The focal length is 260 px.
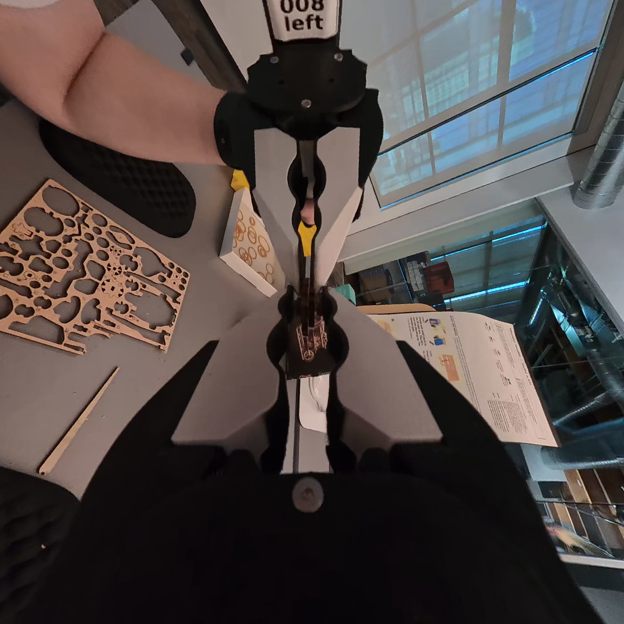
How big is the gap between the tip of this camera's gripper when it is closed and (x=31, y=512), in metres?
0.278

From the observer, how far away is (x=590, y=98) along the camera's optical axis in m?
2.424

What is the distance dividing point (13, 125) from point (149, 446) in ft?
1.293

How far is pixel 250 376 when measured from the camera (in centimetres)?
8.1

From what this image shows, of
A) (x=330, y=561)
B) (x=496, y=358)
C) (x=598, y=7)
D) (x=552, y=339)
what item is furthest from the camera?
(x=552, y=339)

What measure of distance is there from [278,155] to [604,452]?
19.743 ft

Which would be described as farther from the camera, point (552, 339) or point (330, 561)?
point (552, 339)

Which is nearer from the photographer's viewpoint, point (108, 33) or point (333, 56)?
point (333, 56)

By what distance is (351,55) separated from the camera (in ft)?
0.531

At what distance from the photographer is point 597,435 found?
3.847 meters

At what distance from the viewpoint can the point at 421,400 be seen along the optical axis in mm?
73

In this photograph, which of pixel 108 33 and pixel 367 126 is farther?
pixel 108 33

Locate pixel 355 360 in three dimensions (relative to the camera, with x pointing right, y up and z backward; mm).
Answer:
(14, -16, -87)

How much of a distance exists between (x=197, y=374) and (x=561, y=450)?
269.95 inches

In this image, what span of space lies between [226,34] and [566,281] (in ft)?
14.739

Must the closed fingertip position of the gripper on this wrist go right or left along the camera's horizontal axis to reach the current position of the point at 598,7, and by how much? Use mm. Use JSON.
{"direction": "right", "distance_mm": 2187}

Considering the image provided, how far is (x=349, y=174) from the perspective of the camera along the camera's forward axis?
14.4cm

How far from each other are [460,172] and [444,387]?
3890 millimetres

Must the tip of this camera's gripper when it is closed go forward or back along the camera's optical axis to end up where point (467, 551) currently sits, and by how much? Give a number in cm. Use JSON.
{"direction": "back", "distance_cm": 11.0}

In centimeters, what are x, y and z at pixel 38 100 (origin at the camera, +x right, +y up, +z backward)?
(-25.0, 19.3, -24.0)

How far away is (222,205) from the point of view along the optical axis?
52.7 centimetres

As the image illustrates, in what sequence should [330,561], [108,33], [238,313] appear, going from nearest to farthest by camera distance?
[330,561] → [108,33] → [238,313]

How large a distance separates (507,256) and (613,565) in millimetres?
3766

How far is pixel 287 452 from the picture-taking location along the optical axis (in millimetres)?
537

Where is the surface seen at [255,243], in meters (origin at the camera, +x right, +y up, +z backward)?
(-0.129, 0.158, -0.603)

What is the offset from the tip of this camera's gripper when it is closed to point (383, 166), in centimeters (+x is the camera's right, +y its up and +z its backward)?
(84.5, 168.7, -291.5)

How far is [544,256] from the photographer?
4034mm
